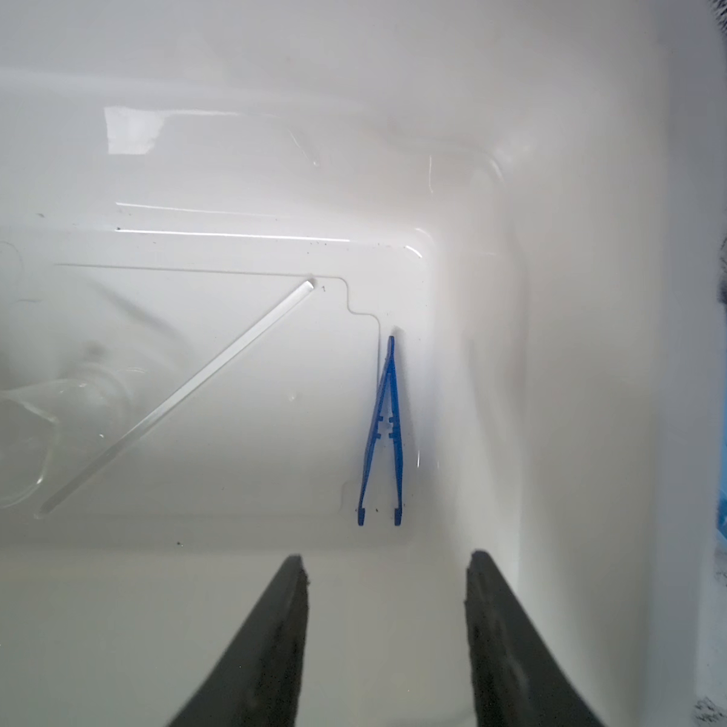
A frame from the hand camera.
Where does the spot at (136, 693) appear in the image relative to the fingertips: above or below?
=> below
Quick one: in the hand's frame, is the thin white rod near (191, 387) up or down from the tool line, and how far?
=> 1.5 inches down
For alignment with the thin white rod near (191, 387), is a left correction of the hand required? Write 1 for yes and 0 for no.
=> 1
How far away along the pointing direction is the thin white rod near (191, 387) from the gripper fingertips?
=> about 5.6 inches
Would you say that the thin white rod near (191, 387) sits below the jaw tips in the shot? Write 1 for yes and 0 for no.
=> 0
